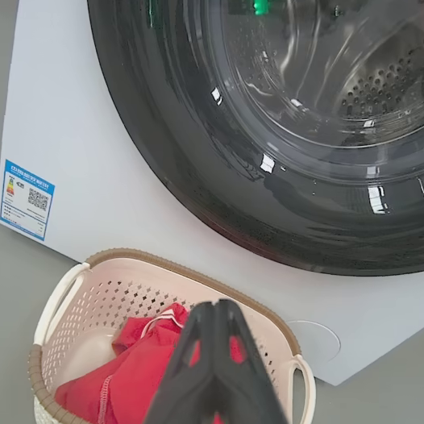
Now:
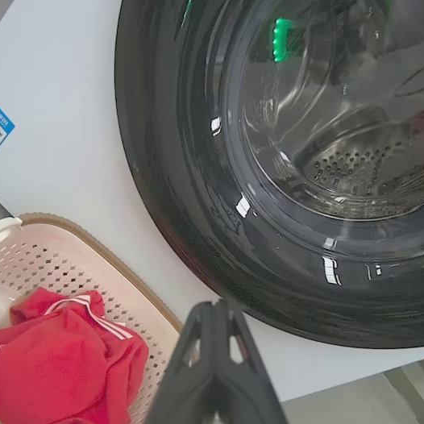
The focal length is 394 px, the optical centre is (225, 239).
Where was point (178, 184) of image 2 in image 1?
[209, 174]
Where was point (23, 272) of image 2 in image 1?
[111, 309]
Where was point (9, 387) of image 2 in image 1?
[130, 409]
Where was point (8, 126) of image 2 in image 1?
[50, 188]
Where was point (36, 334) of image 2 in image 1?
[137, 357]
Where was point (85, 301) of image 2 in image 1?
[170, 315]
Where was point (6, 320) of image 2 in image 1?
[111, 354]
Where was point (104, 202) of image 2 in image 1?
[153, 219]
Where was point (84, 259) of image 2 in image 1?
[155, 278]
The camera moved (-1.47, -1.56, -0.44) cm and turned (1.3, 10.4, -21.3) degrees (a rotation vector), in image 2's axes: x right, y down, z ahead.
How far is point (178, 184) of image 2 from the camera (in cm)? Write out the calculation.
Match in image 1: (209, 174)
Lens distortion: small
Without the rotation = (209, 174) rotated by (-1.3, -10.4, 21.3) degrees = (162, 167)
Parallax in y = 167 − 184 = -17 px
Pixels from centre = 167 − 239 = -72 px
Depth = (focal length × move down − pixels from centre × move ahead) ÷ parallax = (394 × (-1.56) − (-72) × (-0.44)) ÷ (-17) = (-614.64 − 31.68) ÷ (-17) = -646.32 ÷ (-17) = 38.0 cm
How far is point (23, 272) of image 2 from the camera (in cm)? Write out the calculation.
Match in image 1: (111, 309)
Lens distortion: small
Without the rotation = (111, 309) rotated by (-1.3, -10.4, 21.3) degrees = (8, 260)
Parallax in x = 8 − 23 = -15 px
Pixels from centre = 8 − 225 = -217 px
Depth = (focal length × move right − pixels from centre × move ahead) ÷ parallax = (394 × (-1.47) − (-217) × (-0.44)) ÷ (-15) = (-579.18 − 95.48) ÷ (-15) = -674.66 ÷ (-15) = 45.0 cm
